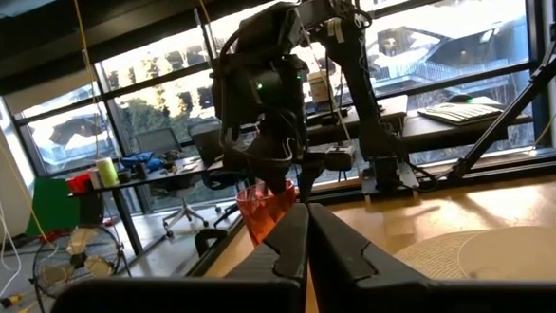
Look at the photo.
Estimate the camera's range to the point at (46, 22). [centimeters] 399.5
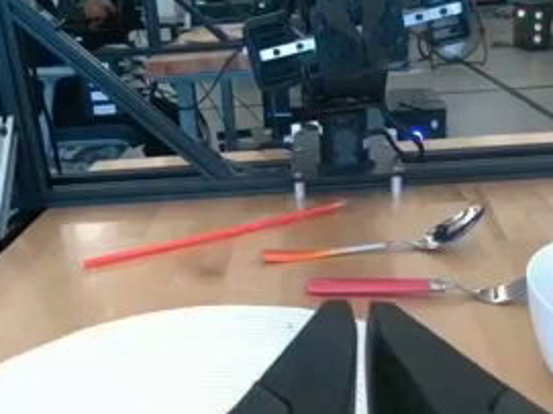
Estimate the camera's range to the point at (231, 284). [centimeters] 54.6
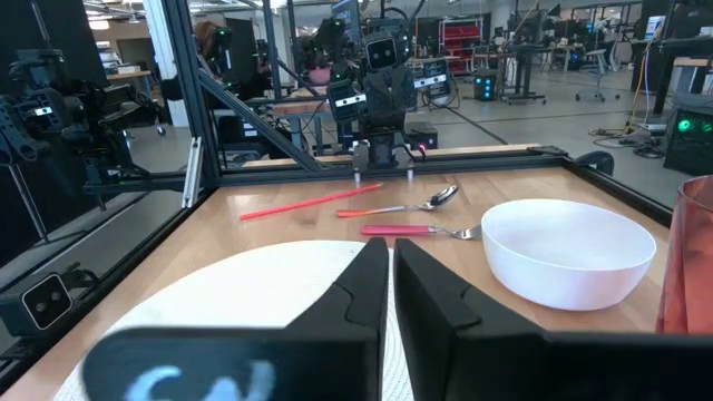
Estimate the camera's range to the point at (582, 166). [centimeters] 68.0
